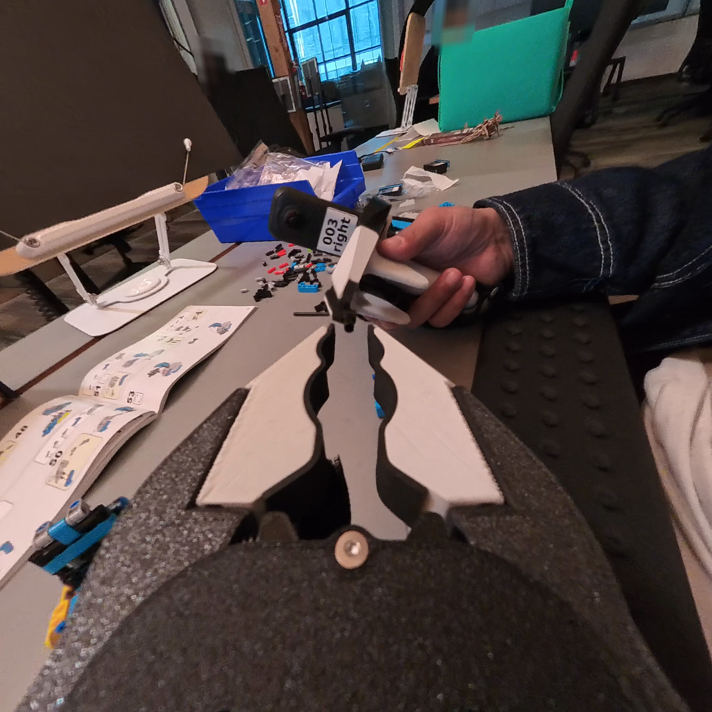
Estimate how far the point at (39, 27) lies from the point at (224, 194) in the physical scene. Give it in centimetres.
25.7cm

Is the point at (26, 596) located more distant from the camera compared to the point at (224, 194)? Return a boolean.
false

Compare the point at (39, 27) with the point at (573, 143): which one is closer to the camera?
the point at (39, 27)

what depth is the point at (597, 436) at
Give it in centimetres.
17.5cm

